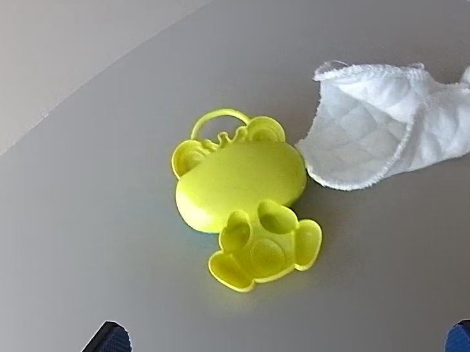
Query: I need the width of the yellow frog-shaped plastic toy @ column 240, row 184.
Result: 2.1 inches.
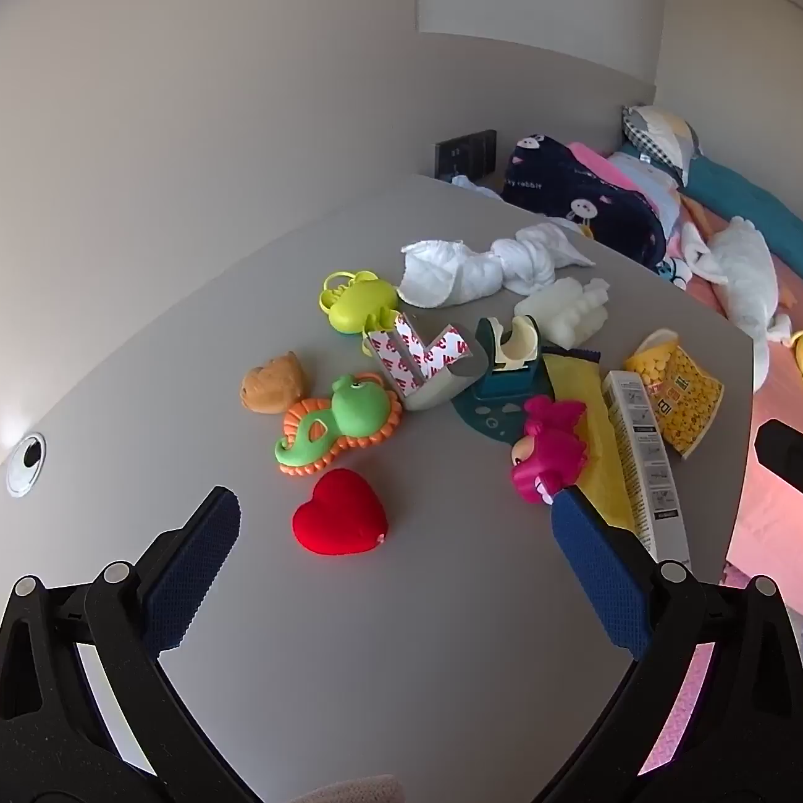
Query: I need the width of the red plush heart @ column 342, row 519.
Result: 1.6 inches.
